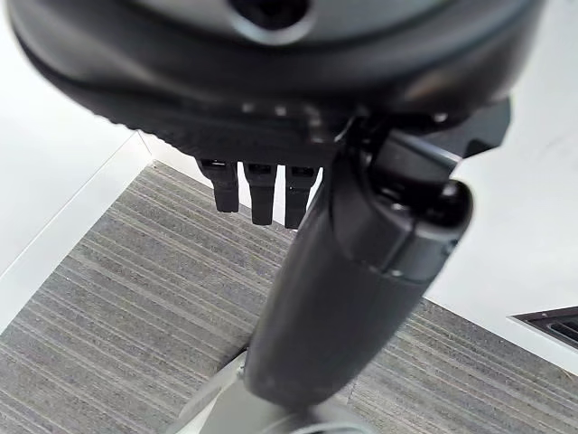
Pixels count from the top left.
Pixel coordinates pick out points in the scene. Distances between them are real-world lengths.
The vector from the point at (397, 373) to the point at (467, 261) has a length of 31 cm.
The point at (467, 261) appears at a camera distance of 47 cm.
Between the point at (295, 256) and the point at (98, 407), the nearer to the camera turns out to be the point at (295, 256).
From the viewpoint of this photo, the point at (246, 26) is 4 cm away.
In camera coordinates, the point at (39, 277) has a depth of 58 cm.
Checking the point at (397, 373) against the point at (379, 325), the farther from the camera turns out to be the point at (397, 373).
